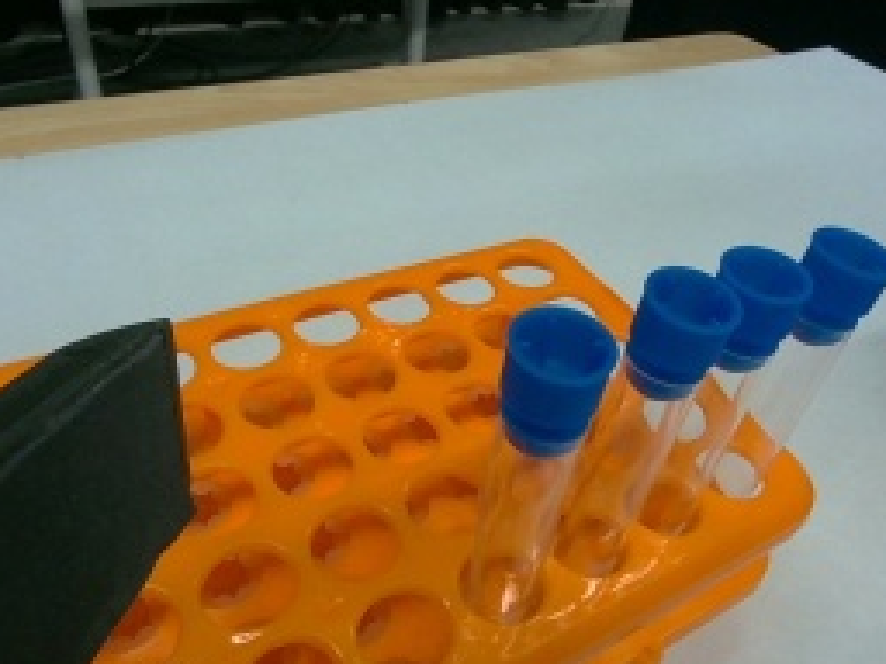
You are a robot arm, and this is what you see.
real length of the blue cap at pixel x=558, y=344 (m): 0.02
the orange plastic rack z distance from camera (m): 0.14
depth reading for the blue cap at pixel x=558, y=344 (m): 0.11
